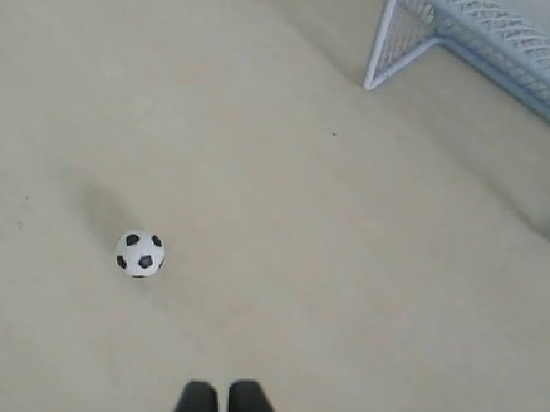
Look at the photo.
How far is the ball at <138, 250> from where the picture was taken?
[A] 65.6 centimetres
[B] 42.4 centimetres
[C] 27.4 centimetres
[B] 42.4 centimetres

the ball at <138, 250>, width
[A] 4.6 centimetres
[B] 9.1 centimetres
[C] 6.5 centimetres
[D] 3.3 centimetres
[D] 3.3 centimetres

